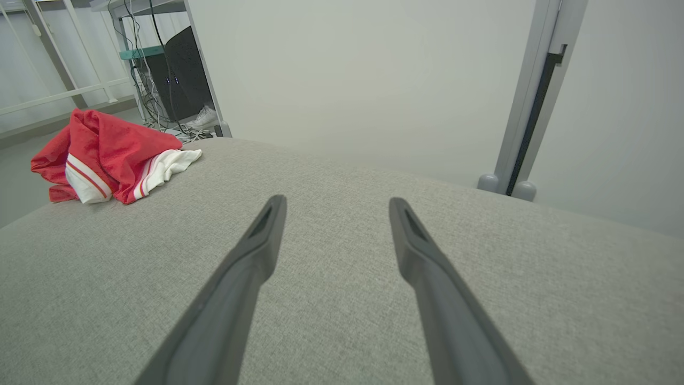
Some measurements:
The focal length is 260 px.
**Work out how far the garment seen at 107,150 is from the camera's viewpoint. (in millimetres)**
About 350 mm.

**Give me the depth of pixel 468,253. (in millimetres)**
About 226 mm.

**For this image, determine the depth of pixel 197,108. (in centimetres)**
Maybe 167.9 cm.

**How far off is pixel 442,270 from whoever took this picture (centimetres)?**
It's 7.3 cm away.

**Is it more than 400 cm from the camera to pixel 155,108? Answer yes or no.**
no

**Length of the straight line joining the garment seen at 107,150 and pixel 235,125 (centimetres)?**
Straight line: 70.8 cm.

